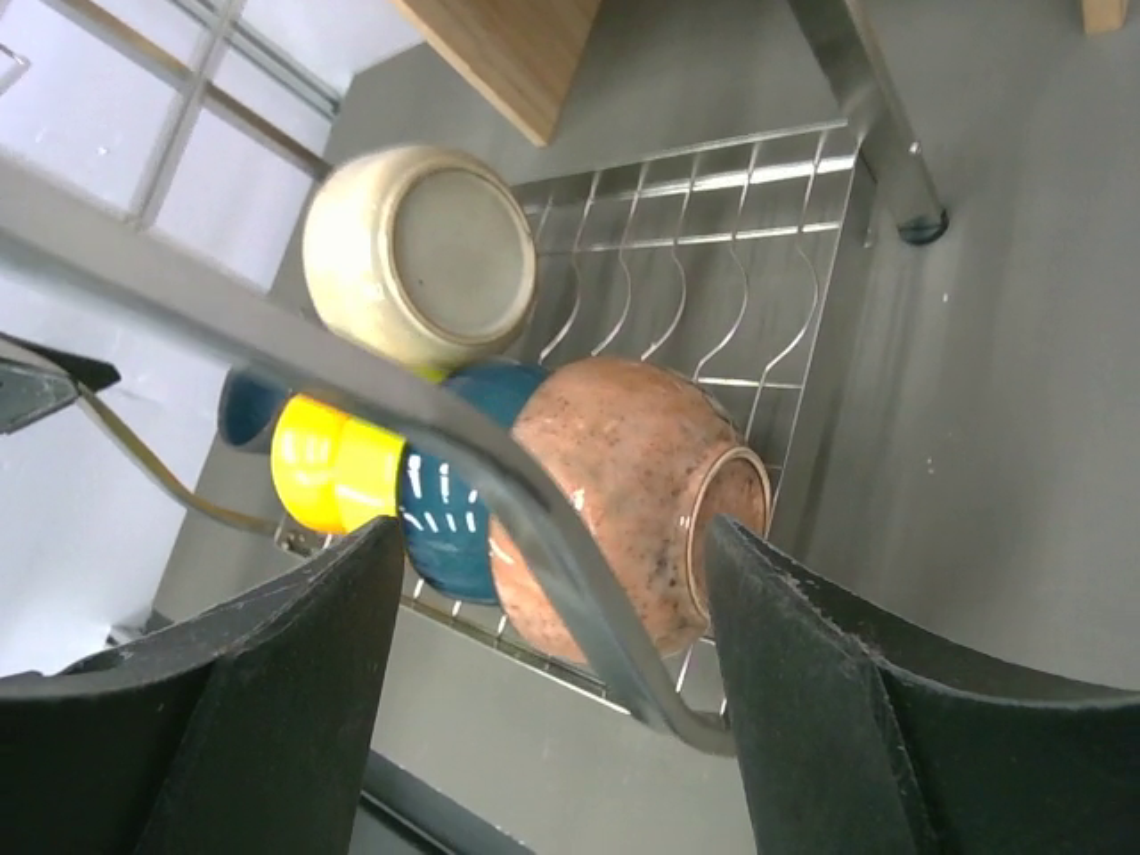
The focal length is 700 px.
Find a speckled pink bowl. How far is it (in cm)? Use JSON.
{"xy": [635, 444], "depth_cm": 23.9}
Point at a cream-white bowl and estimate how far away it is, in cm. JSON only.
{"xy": [417, 248], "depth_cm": 38.7}
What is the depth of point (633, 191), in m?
0.50
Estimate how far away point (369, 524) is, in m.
0.13
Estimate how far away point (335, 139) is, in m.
0.87
